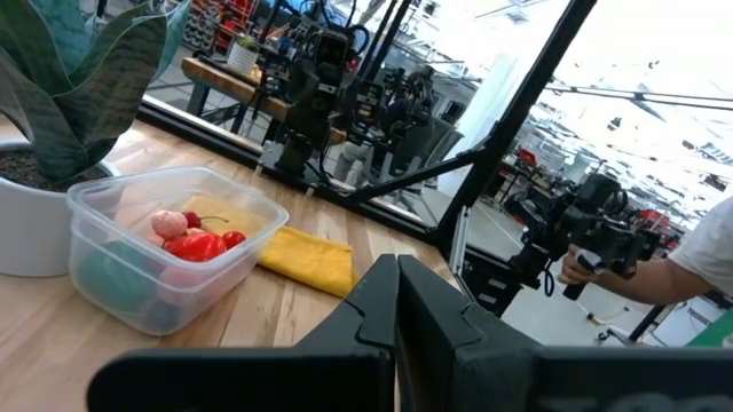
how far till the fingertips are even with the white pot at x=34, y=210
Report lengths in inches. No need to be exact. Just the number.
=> 6
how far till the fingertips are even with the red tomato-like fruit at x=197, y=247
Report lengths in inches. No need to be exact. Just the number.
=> 8
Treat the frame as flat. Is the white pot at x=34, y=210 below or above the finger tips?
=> above
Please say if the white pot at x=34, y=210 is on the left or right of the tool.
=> left
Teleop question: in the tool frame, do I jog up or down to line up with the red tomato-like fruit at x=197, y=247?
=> down
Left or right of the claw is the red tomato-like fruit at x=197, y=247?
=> left
